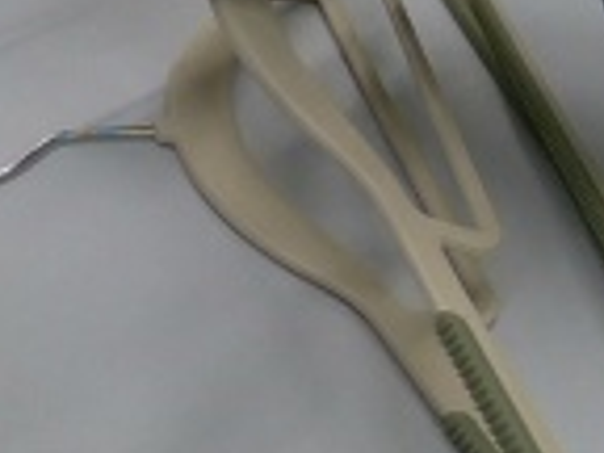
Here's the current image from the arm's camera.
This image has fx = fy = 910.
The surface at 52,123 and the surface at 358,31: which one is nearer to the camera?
the surface at 52,123
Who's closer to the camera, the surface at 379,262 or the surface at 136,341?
the surface at 136,341
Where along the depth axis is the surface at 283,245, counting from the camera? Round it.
9in
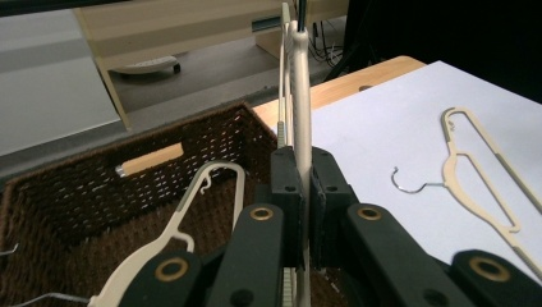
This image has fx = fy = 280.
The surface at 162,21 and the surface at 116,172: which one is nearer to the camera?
the surface at 116,172
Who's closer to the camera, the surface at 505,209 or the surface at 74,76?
the surface at 505,209
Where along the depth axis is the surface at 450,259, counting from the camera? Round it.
13in
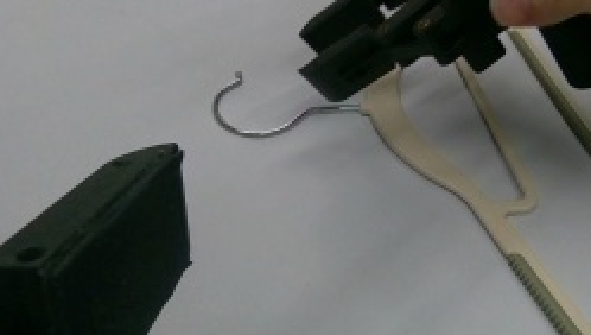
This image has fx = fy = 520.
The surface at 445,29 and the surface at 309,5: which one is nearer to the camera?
the surface at 445,29
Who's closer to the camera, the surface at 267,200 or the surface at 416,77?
the surface at 267,200
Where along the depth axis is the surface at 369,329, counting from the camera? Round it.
8in
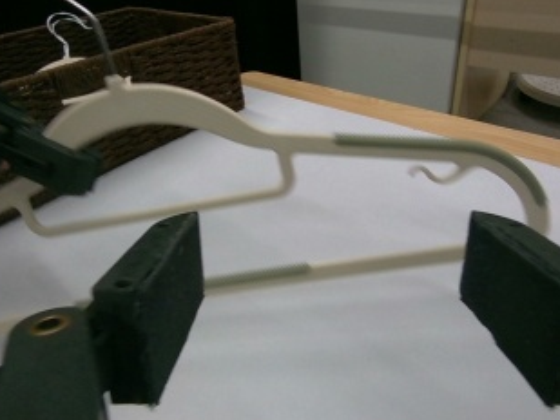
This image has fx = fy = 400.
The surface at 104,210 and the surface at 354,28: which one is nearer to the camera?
the surface at 104,210
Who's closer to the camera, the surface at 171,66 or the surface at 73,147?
the surface at 73,147
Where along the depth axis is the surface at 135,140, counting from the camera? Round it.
18in
